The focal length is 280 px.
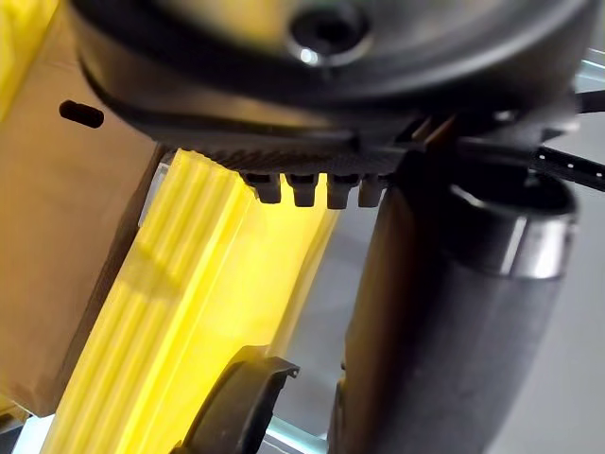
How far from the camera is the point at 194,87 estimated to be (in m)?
0.045

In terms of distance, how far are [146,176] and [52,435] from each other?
343mm

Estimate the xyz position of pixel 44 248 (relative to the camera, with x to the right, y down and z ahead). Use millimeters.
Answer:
(-410, 7, 419)

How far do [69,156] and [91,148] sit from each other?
0.127 feet

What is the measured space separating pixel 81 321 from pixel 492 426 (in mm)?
518

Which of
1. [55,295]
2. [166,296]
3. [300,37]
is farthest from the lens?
[55,295]

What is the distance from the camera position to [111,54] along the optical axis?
4.3 centimetres

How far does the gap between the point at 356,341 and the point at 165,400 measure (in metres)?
0.166

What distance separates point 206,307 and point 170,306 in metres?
0.026

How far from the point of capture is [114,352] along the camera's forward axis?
0.162m

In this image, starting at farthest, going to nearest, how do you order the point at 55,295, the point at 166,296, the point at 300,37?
the point at 55,295 > the point at 166,296 > the point at 300,37

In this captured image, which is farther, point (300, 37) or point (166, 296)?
point (166, 296)

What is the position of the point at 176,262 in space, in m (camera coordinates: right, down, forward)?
(-0.081, 0.011, 0.163)

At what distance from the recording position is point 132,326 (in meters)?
0.162

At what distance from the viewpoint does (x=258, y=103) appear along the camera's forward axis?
4.6 cm

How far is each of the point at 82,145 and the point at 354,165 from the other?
1.722ft

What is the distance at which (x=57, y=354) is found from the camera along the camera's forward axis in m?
0.405

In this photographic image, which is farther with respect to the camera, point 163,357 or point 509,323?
point 163,357

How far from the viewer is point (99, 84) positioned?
4.8cm

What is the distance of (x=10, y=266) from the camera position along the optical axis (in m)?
0.426

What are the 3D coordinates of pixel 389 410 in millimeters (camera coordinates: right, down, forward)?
(14, 33, 56)

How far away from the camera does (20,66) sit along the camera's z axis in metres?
0.433
